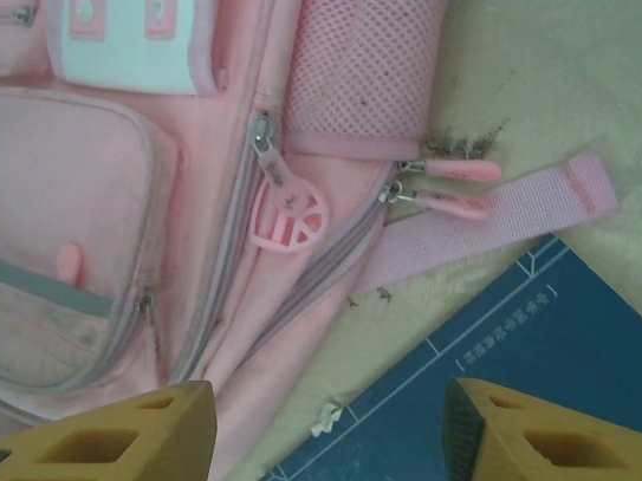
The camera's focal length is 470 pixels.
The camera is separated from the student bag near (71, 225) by 21.7 centimeters.
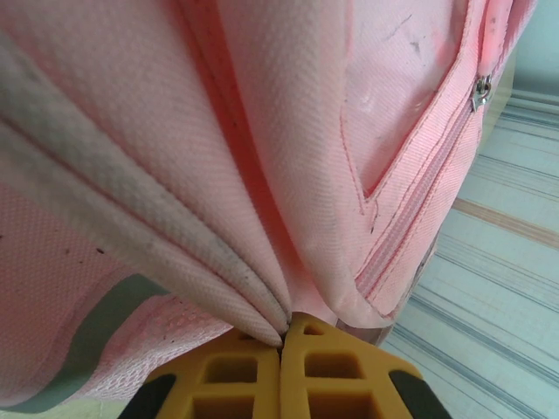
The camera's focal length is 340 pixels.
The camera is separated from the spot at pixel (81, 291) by 8.1 centimeters.
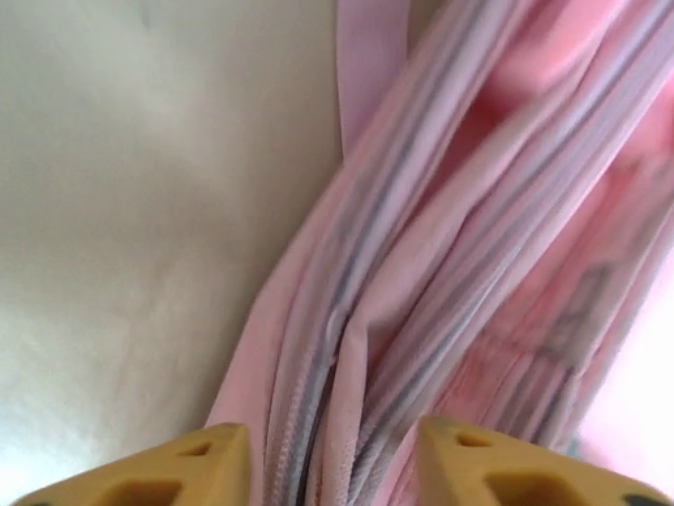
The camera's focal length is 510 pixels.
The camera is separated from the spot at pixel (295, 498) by 10.0 centimeters.
